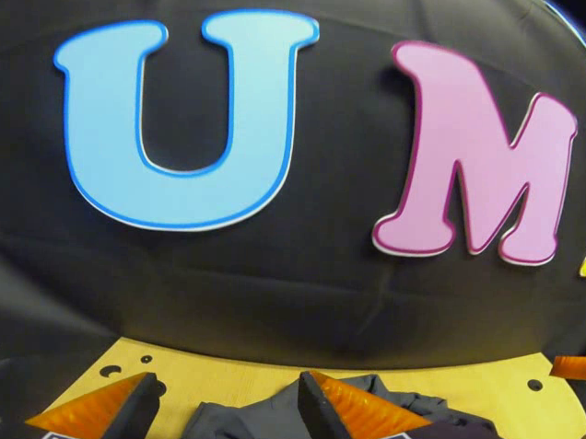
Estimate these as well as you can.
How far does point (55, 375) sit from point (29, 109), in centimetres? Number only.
66.4
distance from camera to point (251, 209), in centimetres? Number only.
34.0
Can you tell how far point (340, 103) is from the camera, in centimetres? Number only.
30.3
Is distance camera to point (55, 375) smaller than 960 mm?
Yes
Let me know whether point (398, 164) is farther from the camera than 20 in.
No
